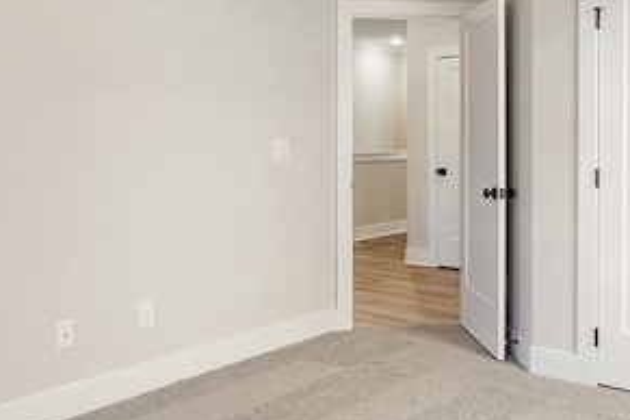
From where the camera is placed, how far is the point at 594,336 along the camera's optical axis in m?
3.82

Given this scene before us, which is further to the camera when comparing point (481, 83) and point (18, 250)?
point (481, 83)

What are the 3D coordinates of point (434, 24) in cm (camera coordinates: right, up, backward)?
(111, 176, -686)

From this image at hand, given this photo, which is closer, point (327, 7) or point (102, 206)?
point (102, 206)

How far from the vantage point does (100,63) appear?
313cm

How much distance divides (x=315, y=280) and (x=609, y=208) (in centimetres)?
171

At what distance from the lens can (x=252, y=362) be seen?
3996mm

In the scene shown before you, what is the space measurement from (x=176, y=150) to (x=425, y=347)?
6.19 ft

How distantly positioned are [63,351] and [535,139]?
255 centimetres

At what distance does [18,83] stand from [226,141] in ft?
4.22

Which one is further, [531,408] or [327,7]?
[327,7]

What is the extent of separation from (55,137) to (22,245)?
1.55 ft

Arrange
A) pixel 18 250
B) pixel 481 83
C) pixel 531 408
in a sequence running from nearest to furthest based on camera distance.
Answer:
pixel 18 250 → pixel 531 408 → pixel 481 83

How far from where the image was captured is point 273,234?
167 inches

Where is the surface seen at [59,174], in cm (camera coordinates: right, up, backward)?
(-110, 15, -301)

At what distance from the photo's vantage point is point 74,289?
10.3 ft

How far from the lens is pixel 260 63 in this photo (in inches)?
159

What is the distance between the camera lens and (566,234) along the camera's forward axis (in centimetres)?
387

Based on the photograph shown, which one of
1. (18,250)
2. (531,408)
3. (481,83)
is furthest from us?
(481,83)

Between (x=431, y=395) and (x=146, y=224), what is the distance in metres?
1.57

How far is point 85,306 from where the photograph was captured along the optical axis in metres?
3.20

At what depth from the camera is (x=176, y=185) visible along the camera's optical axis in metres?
3.59

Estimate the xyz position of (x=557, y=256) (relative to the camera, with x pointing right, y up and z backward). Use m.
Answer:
(1.22, -0.22, -3.91)
